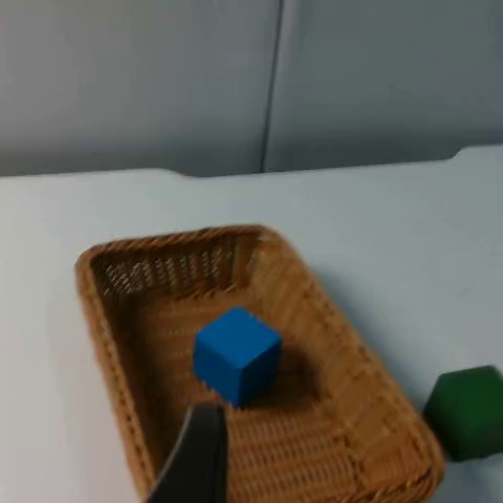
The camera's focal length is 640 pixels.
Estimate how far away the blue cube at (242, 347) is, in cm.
51.2
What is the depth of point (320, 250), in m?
0.697
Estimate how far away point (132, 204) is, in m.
0.747
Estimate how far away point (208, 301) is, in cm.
61.2
